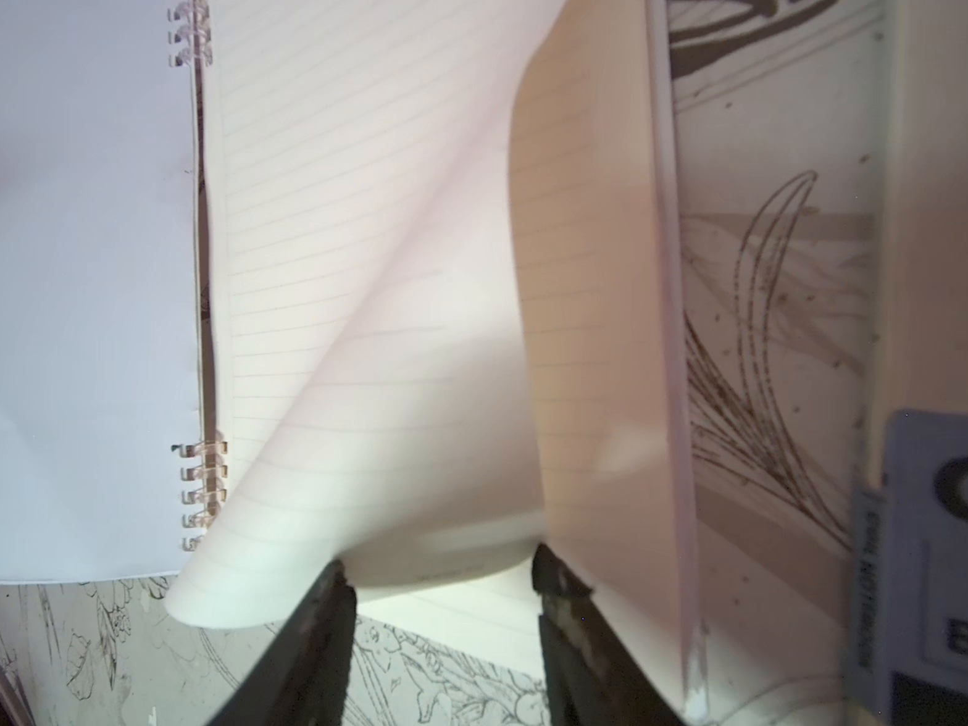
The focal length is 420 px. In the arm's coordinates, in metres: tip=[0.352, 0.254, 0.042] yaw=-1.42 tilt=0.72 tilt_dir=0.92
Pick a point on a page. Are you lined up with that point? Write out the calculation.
Page: at (30, 287)
Going straight down, the gripper lands at: (493, 544)
Gap right in the picture ≈ -0.197 m
Gap up in the picture ≈ 0.076 m
Picture right, in the arm's axes = (cos(yaw), sin(yaw)) = (cos(-1.42), sin(-1.42)) = (0.150, -0.989)
Picture up, in the arm's axes = (-sin(yaw), cos(yaw)) = (0.989, 0.150)
Move = gap right × picture right + gap up × picture up = -0.197 × (0.150, -0.989) + 0.076 × (0.989, 0.150) = (0.046, 0.206) m
Target = tip + move = (0.352, 0.254) + (0.046, 0.206) = (0.398, 0.460) m
Distance to move = √(0.046² + 0.206²) = 0.211 m
Lined up (within 0.02 m)? 0.211 ≥ 0.02, so no
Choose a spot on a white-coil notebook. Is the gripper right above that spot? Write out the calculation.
White-coil notebook: at (51, 367)
Going straight down, the gripper lands at: (493, 544)
Gap right in the picture ≈ -0.187 m
Gap up in the picture ≈ 0.045 m
Picture right, in the arm's axes = (cos(yaw), sin(yaw)) = (cos(-1.42), sin(-1.42)) = (0.150, -0.989)
Picture up, in the arm's axes = (-sin(yaw), cos(yaw)) = (0.989, 0.150)
Move = gap right × picture right + gap up × picture up = -0.187 × (0.150, -0.989) + 0.045 × (0.989, 0.150) = (0.016, 0.192) m
Target = tip + move = (0.352, 0.254) + (0.016, 0.192) = (0.368, 0.446) m
Distance to move = √(0.016² + 0.192²) = 0.193 m
Lined up (within 0.02 m)? 0.193 ≥ 0.02, so no
